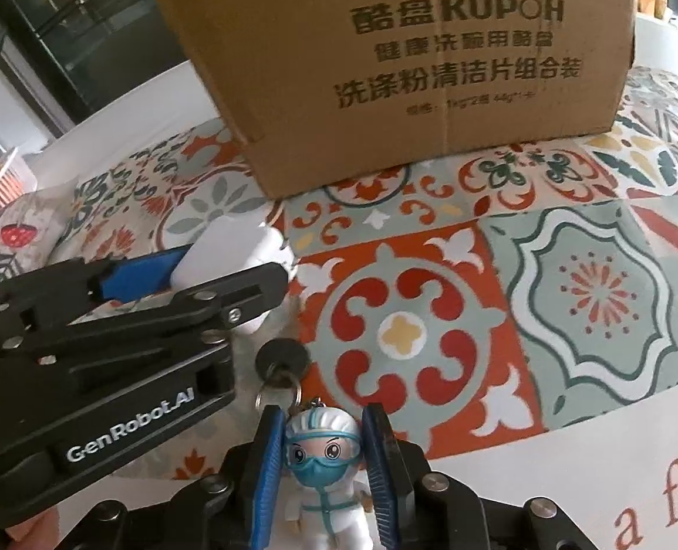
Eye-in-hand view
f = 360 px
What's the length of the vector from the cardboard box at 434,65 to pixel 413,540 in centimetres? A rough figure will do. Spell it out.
Seventeen centimetres
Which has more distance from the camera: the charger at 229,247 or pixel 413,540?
The charger at 229,247
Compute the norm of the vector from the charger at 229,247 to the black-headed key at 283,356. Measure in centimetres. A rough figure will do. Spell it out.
Five centimetres
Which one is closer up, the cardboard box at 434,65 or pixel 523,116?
The cardboard box at 434,65
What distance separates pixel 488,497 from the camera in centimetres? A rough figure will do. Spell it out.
Ten centimetres
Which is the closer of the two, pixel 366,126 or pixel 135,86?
Pixel 366,126
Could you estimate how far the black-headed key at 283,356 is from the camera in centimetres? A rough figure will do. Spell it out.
Fourteen centimetres
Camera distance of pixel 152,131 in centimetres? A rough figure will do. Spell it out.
Thirty-four centimetres
